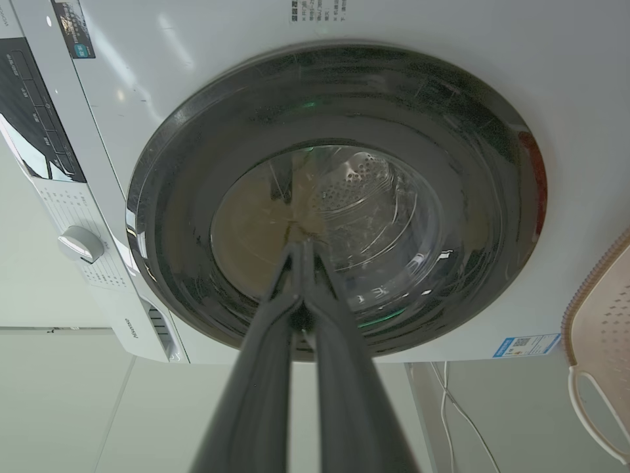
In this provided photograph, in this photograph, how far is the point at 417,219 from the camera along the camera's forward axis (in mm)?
429

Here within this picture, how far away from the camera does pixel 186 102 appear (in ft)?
0.959

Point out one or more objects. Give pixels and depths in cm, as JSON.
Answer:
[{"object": "basket", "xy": [616, 308], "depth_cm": 44.5}]

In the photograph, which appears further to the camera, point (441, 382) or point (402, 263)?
point (441, 382)

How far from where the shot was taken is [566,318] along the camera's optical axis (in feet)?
1.529

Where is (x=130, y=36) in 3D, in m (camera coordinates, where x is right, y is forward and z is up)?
(-0.168, 0.279, 0.181)

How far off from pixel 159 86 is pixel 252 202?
6.41 inches

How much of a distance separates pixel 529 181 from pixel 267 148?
10.82 inches

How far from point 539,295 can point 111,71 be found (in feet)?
2.137

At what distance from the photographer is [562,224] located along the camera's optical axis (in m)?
0.445

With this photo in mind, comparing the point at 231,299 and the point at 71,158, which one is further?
the point at 231,299

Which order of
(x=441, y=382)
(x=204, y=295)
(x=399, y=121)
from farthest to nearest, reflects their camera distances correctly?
(x=441, y=382) → (x=204, y=295) → (x=399, y=121)

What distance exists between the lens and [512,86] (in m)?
0.328

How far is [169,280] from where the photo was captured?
407 millimetres

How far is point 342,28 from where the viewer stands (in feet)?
0.935

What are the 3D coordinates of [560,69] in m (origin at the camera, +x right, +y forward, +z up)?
(0.244, 0.323, 0.165)

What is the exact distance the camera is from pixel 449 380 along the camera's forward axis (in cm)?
116.1
